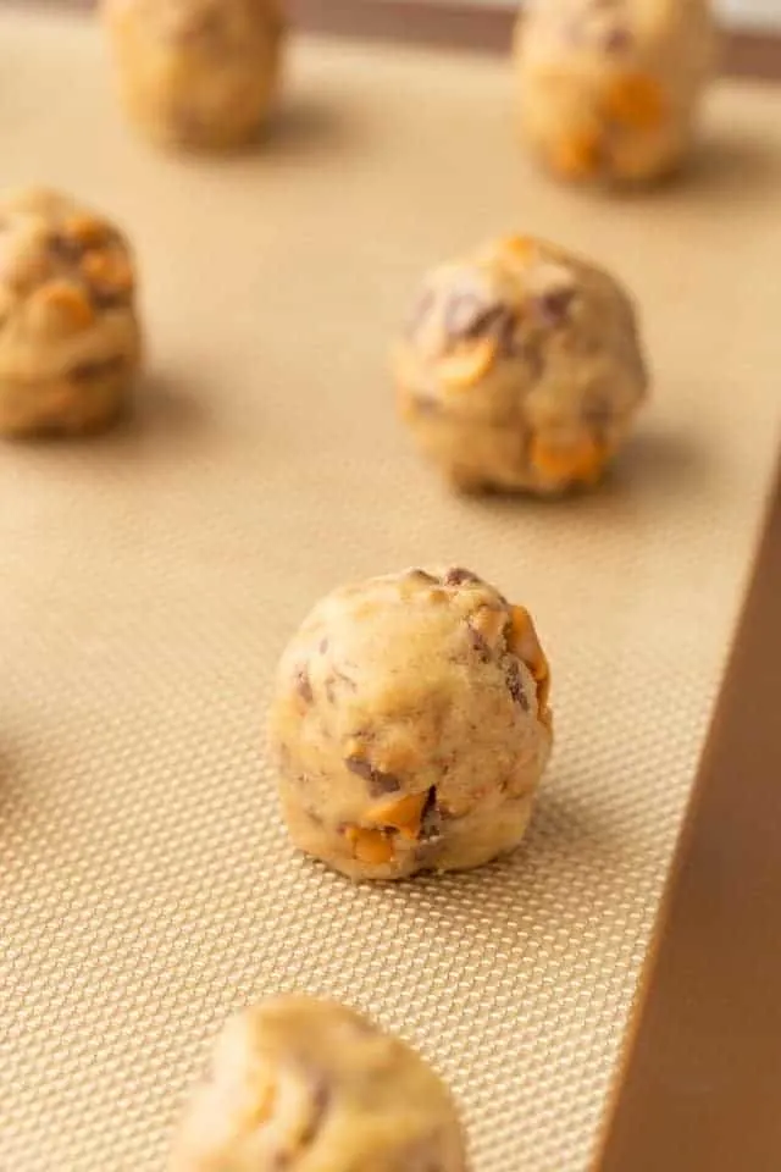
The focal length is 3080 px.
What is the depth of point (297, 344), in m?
0.53
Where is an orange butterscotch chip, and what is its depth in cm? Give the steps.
Location: (568, 459)
Endpoints: (529, 454), (604, 462)
Apparent size = √((604 - 529)² + (462 - 454)²) = 75 px
True size ≈ 1.2 cm
Distance from the camera = focal length · true size / apparent size = 3080 · 1.2 / 75 = 49.3 cm
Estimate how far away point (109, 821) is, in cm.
42.2
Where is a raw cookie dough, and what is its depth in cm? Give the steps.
Location: (411, 725)
Endpoints: (370, 877), (453, 569)
Apparent size = √((453 - 370)² + (877 - 569)²) = 319 px
True size ≈ 4.2 cm
Distance from the camera = focal length · true size / apparent size = 3080 · 4.2 / 319 = 40.6 cm
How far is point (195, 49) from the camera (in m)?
0.58
